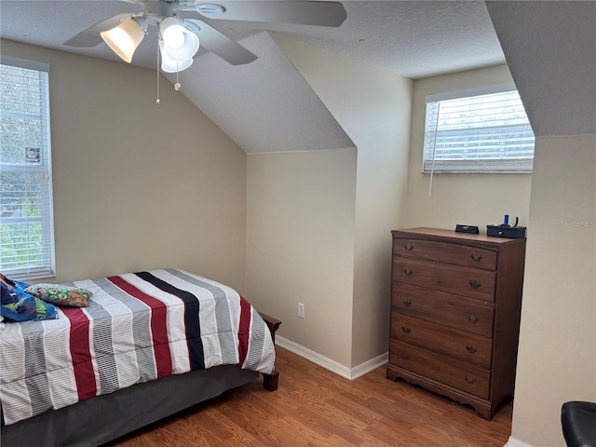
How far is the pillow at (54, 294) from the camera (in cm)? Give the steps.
Opposite edges: (24, 290), (89, 298)
Actual size ≈ 35.9 cm
Size in pixels = √((89 - 24)² + (298 - 290)²) = 65 px
Focal length ≈ 420 px
Distance = focal length · actual size / size in pixels = 420 · 35.9 / 65 = 232.0 cm
